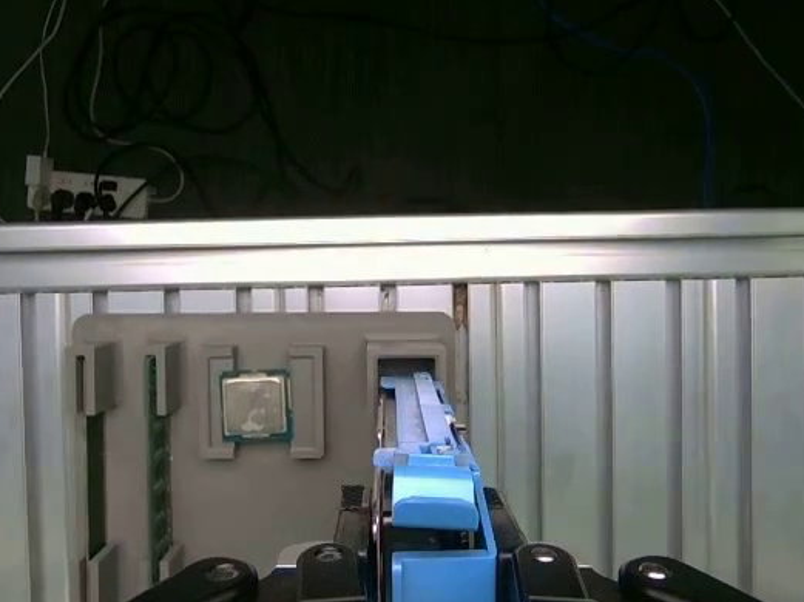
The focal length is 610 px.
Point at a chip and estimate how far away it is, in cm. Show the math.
Pixel: (253, 405)
Opposite edges: (222, 405), (287, 405)
Size in the image = 287 - 222 = 65 px
True size ≈ 3.4 cm
Distance from the camera = focal length × true size / size in the image = 610 × 3.4 / 65 = 31.9 cm
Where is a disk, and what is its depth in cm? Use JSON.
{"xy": [422, 409], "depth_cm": 19.3}
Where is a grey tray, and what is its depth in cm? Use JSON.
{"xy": [335, 338], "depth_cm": 33.0}
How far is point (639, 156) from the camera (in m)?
1.171
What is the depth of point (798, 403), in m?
0.342
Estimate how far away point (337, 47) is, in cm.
115.8
